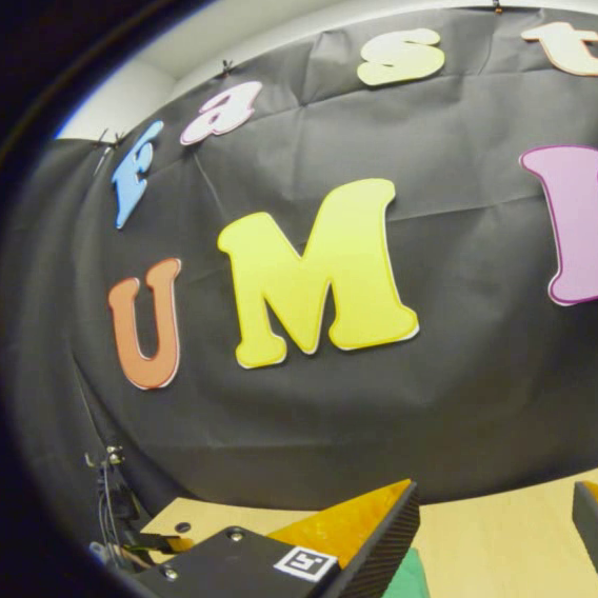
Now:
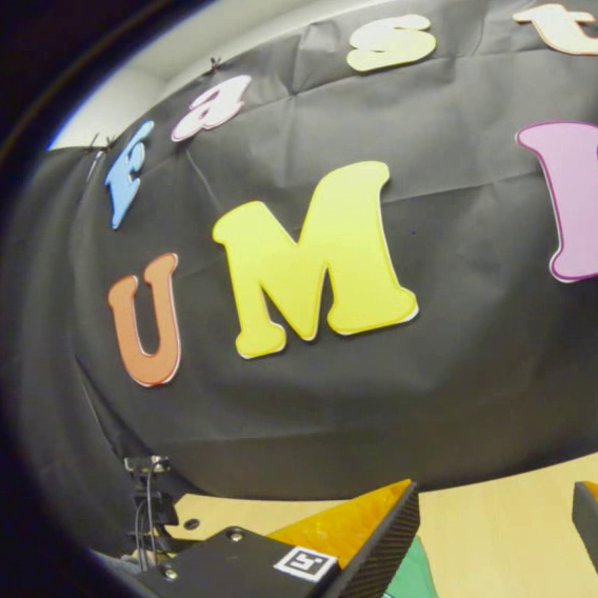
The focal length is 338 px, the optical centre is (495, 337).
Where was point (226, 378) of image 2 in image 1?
[225, 386]
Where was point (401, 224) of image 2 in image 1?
[405, 243]
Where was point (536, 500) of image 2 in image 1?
[528, 516]
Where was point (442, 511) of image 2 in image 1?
[437, 524]
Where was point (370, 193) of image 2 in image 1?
[375, 210]
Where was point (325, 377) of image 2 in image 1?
[324, 390]
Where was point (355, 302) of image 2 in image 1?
[357, 318]
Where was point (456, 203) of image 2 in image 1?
[459, 224]
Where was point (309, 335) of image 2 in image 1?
[309, 348]
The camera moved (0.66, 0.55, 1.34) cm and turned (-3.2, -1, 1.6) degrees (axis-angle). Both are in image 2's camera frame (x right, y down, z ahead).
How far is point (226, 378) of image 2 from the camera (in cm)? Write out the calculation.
Same point in image 1: (225, 386)
Lens distortion: too large to triangulate
Depth ≈ 47.7 cm
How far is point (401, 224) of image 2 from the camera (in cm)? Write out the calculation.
Same point in image 1: (405, 243)
Lens distortion: too large to triangulate
Depth ≈ 49.7 cm
